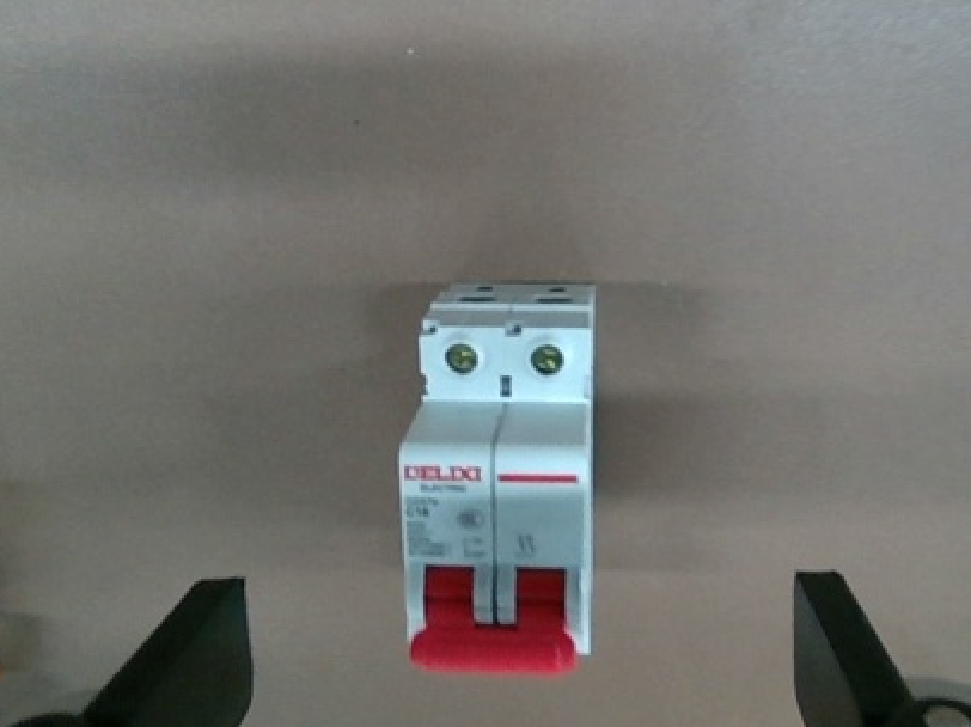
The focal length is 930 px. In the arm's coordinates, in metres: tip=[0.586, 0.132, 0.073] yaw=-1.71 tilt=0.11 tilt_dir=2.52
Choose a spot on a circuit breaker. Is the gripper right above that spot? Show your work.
Circuit breaker: pixel (498, 479)
Where the gripper would land: (529, 543)
Offset right in the picture ≈ -0.006 m
Offset up in the picture ≈ 0.012 m
Picture right, in the arm's axes = (cos(yaw), sin(yaw)) = (cos(-1.71), sin(-1.71)) = (-0.139, -0.990)
Picture up, in the arm's axes = (-sin(yaw), cos(yaw)) = (0.990, -0.139)
Move = offset right × picture right + offset up × picture up = -0.006 × (-0.139, -0.990) + 0.012 × (0.990, -0.139) = (0.013, 0.004) m
Goal = tip + move = (0.586, 0.132) + (0.013, 0.004) = (0.599, 0.136) m
Length of the move = √(0.013² + 0.004²) = 0.014 m
Lined up (within 0.02 m)? 0.014 < 0.02, so yes
